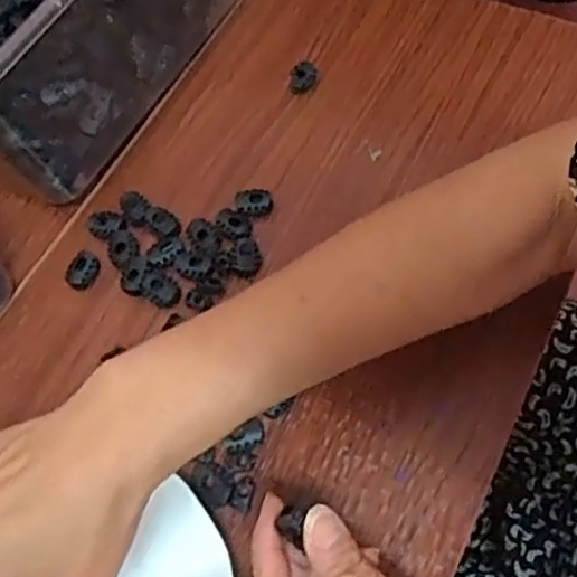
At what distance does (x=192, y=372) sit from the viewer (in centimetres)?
30.2

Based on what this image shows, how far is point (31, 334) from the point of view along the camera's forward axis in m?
0.438

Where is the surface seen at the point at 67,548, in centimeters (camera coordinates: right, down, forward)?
(-8.3, 9.7, 29.2)

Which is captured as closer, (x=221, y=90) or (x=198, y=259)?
(x=198, y=259)

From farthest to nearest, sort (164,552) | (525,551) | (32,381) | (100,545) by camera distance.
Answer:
1. (525,551)
2. (32,381)
3. (164,552)
4. (100,545)

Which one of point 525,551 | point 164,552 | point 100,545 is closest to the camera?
point 100,545

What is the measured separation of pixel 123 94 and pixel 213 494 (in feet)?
0.814

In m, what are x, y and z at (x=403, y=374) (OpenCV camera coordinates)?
(0.061, 0.045, 0.397)

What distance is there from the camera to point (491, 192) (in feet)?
1.047

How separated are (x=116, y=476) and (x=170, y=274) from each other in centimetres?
15.8

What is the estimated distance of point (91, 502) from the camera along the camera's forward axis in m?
0.293

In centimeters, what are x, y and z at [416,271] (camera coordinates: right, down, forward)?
(5.5, -0.8, 31.5)

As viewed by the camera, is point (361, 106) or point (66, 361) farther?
point (361, 106)

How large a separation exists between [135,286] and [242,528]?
147 mm

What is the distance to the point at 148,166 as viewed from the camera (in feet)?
1.569

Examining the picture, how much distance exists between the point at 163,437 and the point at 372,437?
0.126 m

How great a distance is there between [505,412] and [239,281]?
162mm

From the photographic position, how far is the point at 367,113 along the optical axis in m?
0.470

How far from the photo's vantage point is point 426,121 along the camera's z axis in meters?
0.459

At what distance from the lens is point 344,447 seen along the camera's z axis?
385 mm

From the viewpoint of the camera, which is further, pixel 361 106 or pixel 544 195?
pixel 361 106

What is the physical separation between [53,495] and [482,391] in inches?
8.52

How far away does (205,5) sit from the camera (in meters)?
0.503
